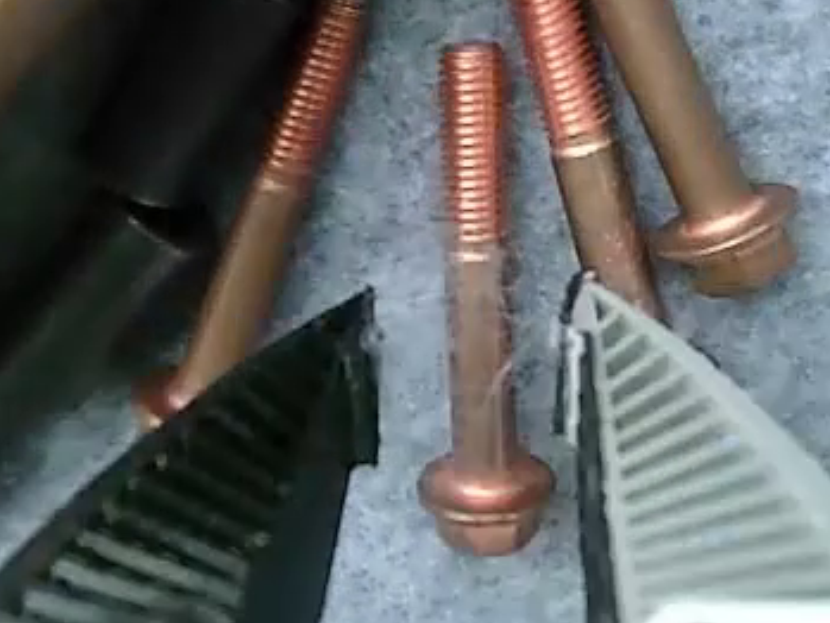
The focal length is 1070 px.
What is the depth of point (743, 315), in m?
0.159
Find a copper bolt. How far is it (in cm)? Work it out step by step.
Position in the image: (486, 493)
Edges: (486, 43), (486, 555)
Span in pixels = 555 − 43 = 512 px
True span ≈ 7.4 cm
Depth = focal length × true span ÷ span in pixels = 1070 × 7.4 ÷ 512 = 15.5 cm
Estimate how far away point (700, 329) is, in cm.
16.0
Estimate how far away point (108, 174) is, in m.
0.146
